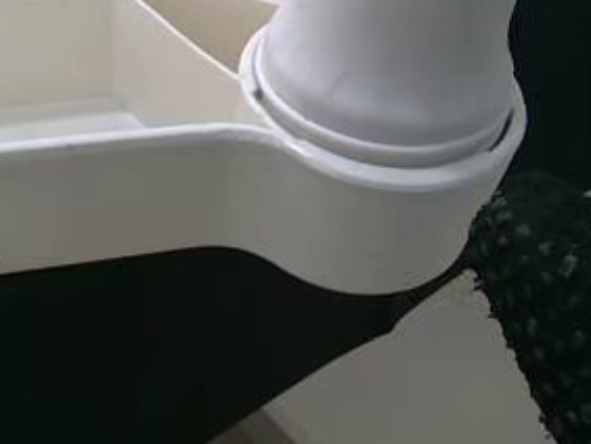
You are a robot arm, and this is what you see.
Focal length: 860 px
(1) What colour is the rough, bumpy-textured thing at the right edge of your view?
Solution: It is black or very dark, with some paler flecks.
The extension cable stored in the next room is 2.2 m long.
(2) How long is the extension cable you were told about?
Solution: 2.2 m
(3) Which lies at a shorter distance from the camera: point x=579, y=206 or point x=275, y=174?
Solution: point x=579, y=206
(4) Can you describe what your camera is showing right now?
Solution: A white plastic tray or shelf is seen close up, with a thick rounded post set into its corner and a dark, rough-textured object at the right.
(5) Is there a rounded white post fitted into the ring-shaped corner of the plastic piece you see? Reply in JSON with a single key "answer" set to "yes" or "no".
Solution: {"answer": "yes"}
